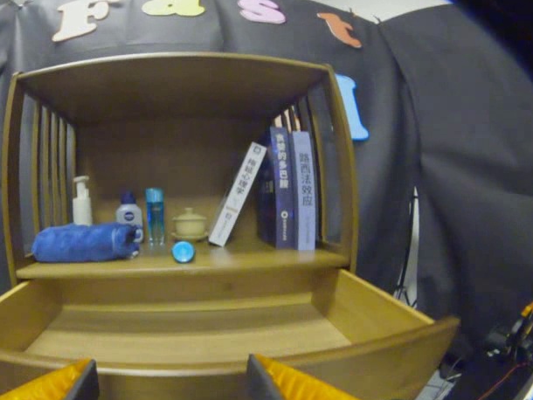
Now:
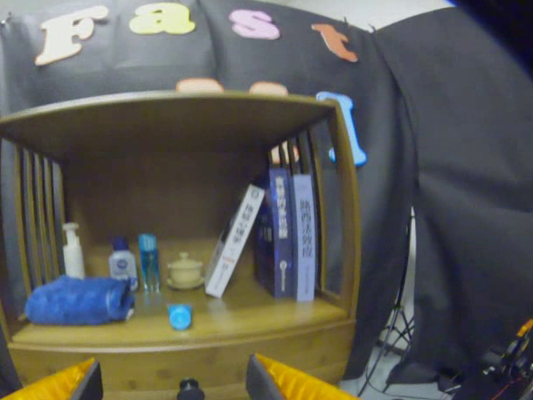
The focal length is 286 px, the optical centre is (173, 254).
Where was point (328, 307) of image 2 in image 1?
[329, 254]
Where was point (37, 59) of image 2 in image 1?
[54, 36]
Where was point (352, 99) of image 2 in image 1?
[355, 80]
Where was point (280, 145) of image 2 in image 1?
[282, 113]
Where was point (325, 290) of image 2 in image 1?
[326, 241]
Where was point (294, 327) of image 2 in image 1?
[296, 265]
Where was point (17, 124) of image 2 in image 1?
[38, 78]
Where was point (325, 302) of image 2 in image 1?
[326, 251]
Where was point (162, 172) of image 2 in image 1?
[170, 135]
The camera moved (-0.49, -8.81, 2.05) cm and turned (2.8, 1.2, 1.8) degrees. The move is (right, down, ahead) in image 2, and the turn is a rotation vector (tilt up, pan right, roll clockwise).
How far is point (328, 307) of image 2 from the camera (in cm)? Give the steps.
Same point in image 1: (329, 254)
Lens distortion: too large to triangulate
Depth ≈ 41.6 cm
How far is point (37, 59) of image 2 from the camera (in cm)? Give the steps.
Same point in image 1: (54, 36)
Lens distortion: too large to triangulate
Depth ≈ 67.1 cm
